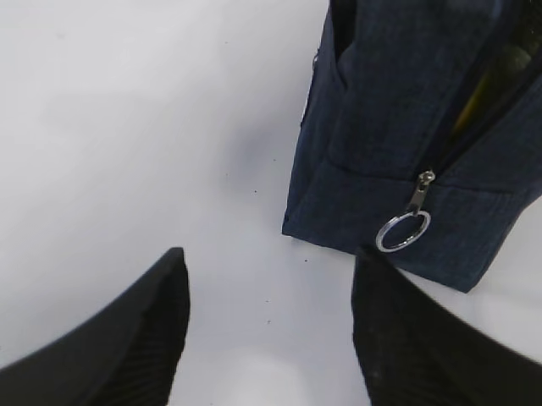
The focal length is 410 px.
The range from the camera to the surface at <331, 112> is 18.3 cm.
Between the surface at <362, 52> and the surface at <485, 193>, the one closer to the camera is the surface at <362, 52>.
The camera sees the surface at <229, 224> at a depth of 28.7 cm.
Out of the surface at <59, 21> and the surface at <409, 326>, the one further from the camera is the surface at <59, 21>.
The surface at <50, 41> is at a depth of 40.1 cm.
